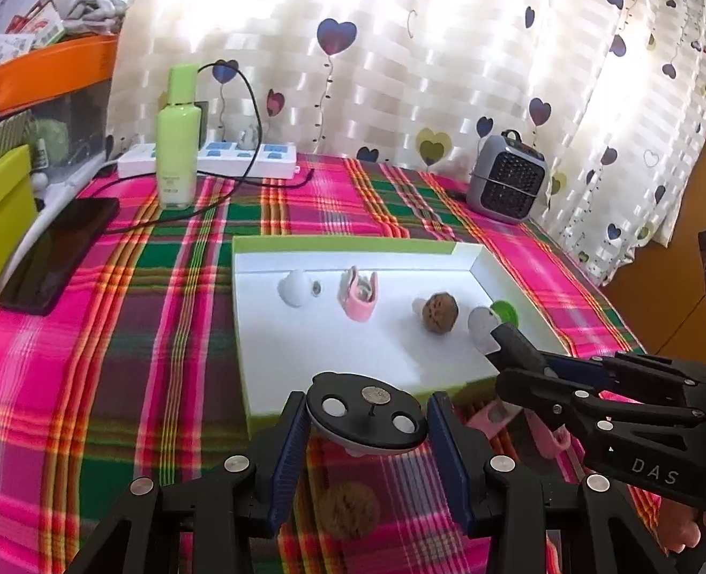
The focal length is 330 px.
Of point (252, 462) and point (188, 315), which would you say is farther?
point (188, 315)

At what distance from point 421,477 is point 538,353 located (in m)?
0.097

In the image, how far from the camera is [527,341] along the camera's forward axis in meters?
0.165

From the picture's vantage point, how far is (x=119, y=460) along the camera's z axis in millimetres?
126

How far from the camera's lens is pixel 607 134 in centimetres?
55.3

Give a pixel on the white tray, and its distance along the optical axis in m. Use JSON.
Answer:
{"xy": [314, 348], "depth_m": 0.218}

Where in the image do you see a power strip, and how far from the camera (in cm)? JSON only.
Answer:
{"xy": [240, 158], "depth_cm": 39.0}

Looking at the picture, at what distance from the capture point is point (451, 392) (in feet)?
0.584

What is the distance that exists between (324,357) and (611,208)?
973mm

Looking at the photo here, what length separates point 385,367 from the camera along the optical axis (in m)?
0.219

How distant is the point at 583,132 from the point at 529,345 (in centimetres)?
71.2

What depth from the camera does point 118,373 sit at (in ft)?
0.543

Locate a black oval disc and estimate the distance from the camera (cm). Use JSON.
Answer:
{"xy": [365, 415], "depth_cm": 10.5}

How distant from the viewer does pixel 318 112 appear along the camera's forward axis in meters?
0.505

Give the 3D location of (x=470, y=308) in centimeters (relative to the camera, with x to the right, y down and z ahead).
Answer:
(10.7, 1.9, 28.9)

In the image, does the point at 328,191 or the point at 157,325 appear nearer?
the point at 157,325

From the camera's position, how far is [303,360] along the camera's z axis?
0.684 ft

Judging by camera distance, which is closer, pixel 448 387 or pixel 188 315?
pixel 448 387

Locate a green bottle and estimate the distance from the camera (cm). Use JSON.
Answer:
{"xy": [175, 149], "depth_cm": 27.3}

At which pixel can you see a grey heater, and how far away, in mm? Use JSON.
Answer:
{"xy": [507, 177], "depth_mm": 442}

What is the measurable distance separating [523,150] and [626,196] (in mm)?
588

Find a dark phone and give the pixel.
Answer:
[58, 254]

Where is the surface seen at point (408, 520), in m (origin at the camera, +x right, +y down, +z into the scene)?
(0.029, 0.123, 0.141)
